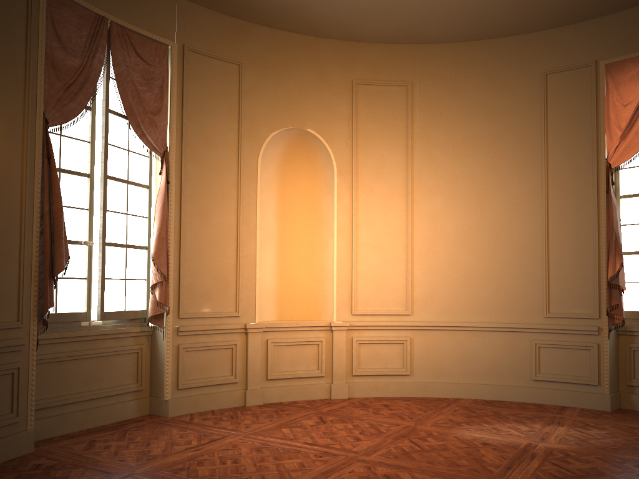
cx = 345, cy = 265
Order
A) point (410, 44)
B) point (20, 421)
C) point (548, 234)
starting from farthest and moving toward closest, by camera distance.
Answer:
1. point (410, 44)
2. point (548, 234)
3. point (20, 421)

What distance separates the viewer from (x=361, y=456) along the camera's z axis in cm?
421

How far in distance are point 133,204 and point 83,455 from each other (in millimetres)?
2389

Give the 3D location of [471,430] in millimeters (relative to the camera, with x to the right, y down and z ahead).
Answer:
(1143, 1499, 5005)

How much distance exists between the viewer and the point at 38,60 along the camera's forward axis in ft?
14.4

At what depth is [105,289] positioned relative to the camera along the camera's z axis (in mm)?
5085

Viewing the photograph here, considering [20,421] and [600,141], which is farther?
[600,141]

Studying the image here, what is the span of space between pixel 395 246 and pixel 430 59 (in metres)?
2.31

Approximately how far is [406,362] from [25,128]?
4.51 meters

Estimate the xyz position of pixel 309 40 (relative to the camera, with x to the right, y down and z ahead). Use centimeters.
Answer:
(-42, -265, 653)

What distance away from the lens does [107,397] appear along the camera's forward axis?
520cm

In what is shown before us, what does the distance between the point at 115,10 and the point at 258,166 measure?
6.63 feet

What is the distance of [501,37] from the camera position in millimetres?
6554

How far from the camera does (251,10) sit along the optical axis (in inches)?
235

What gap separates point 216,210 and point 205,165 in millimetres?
482

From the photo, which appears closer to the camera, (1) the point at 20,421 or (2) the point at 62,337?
(1) the point at 20,421

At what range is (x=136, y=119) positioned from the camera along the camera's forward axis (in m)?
5.28

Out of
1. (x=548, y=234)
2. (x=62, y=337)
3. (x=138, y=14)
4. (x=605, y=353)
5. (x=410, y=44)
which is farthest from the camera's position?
(x=410, y=44)

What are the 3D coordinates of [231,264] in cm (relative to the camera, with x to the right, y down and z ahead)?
(-123, 0, 599)

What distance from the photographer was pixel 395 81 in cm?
672

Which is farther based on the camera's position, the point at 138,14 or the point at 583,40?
the point at 583,40

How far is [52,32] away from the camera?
454 centimetres

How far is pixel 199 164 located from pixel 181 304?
1468 mm
